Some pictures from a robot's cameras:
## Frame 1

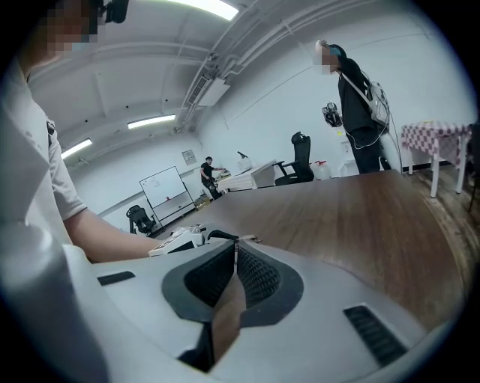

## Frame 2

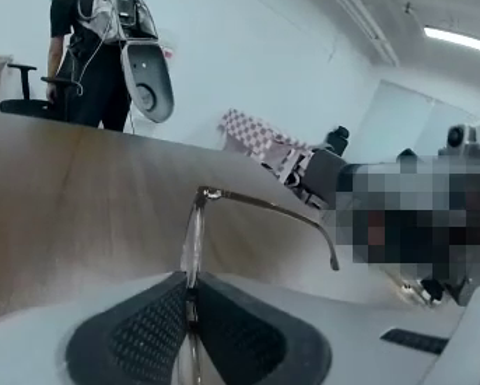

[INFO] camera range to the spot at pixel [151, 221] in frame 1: 2.8 metres.
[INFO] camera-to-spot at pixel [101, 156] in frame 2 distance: 0.4 metres.
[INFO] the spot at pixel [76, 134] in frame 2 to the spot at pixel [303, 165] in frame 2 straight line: 2.4 metres.
